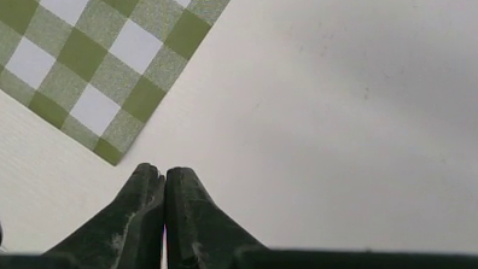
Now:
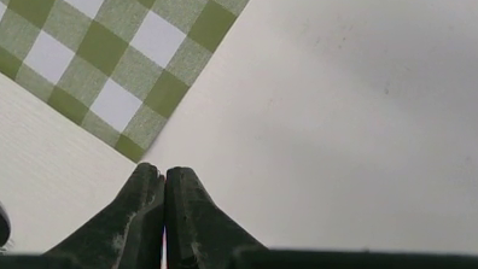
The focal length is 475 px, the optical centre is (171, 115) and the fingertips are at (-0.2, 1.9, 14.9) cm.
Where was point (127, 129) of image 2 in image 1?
[106, 133]
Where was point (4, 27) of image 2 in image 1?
out of view
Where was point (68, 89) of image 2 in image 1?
[48, 94]
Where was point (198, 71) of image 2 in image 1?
[174, 77]
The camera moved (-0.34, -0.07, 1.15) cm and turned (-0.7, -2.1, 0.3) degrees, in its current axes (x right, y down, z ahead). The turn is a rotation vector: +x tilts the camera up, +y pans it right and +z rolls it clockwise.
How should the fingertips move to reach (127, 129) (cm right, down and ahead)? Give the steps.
In image 1: (106, 133)
Lens distortion: small
Without the rotation = (106, 133) rotated by (0.7, 2.1, -0.3) degrees = (124, 127)
Shift in x = 124 − 127 = -3 px, too small to triangulate
Estimated depth ≈ 29.3 cm
Right of the camera = (x − centre x) × depth ÷ focal length = (127 − 171) × 29.3 ÷ 475 = -2.7 cm
Down from the camera = (y − centre y) × depth ÷ focal length = (129 − 115) × 29.3 ÷ 475 = 0.9 cm
Offset = (right, down, depth) − fingertips = (-2.7, 0.9, 29.3) − (-0.2, 1.9, 14.9) = (-2.5, -1.0, 14.4) cm
Between the fingers? no
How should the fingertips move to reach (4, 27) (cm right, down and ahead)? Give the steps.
In image 1: out of view, so can't triangulate
Estimated depth ≈ 28.9 cm
Right of the camera = (x − centre x) × depth ÷ focal length = (4 − 171) × 28.9 ÷ 475 = -10.2 cm
Down from the camera = (y − centre y) × depth ÷ focal length = (27 − 115) × 28.9 ÷ 475 = -5.4 cm
Offset = (right, down, depth) − fingertips = (-10.2, -5.4, 28.9) − (-0.2, 1.9, 14.9) = (-10.0, -7.3, 14.0) cm
Between the fingers? no
